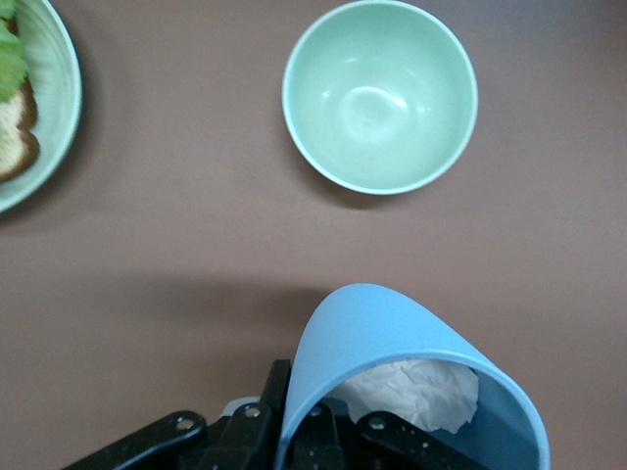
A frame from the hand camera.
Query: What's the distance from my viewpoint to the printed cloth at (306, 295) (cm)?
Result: Not in this picture.
